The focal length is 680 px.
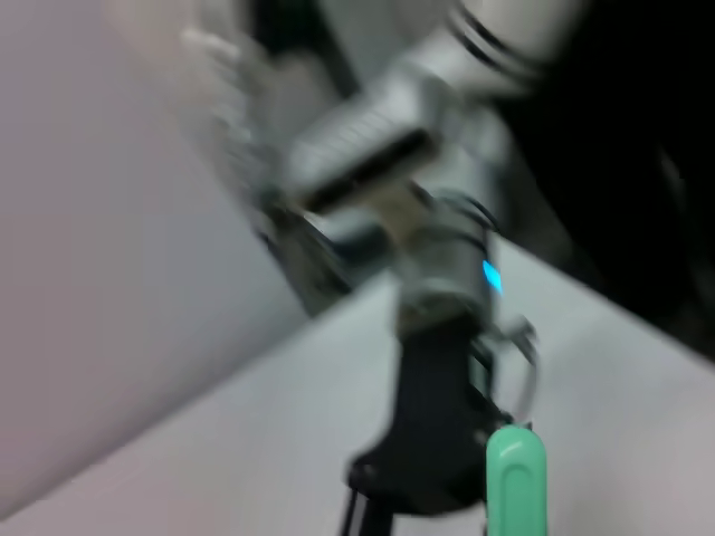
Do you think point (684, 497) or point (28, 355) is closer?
point (684, 497)

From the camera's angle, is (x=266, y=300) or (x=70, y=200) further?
(x=266, y=300)

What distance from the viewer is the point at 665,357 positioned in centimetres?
49.3

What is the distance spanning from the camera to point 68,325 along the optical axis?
654 mm

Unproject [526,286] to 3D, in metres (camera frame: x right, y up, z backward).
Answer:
(0.164, -0.015, -0.633)

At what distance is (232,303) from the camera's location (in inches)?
27.75

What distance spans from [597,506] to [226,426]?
1.175 feet

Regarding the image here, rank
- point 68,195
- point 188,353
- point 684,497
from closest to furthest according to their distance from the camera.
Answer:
point 684,497
point 68,195
point 188,353

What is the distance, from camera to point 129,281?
660 mm

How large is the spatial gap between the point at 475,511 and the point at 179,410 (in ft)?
1.23

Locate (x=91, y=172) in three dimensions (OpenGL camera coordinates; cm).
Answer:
(-23.3, 8.8, -61.6)

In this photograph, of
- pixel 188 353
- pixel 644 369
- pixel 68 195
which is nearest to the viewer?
pixel 644 369

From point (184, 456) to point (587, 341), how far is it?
37.7 cm

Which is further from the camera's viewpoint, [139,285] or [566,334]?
[139,285]

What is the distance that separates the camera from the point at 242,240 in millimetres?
687

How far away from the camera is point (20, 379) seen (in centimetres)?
65.4

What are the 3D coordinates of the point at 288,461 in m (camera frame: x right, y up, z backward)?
(-0.051, -0.161, -0.574)

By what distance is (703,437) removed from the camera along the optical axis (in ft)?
1.40

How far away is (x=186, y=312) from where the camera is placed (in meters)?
0.69

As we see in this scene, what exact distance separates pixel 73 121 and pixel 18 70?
2.23 inches

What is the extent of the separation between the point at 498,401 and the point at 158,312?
1.139ft

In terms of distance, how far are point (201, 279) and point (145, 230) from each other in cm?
7.4

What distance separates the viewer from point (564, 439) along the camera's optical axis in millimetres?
471
